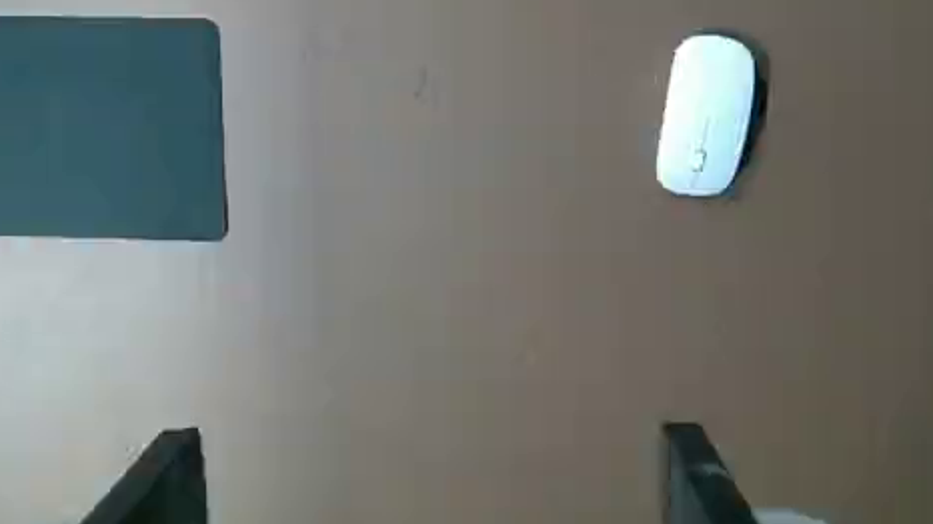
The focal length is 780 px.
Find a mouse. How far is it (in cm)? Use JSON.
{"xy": [707, 113], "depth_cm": 52.7}
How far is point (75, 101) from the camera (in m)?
0.564
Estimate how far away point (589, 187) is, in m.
0.561
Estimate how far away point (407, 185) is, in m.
0.566
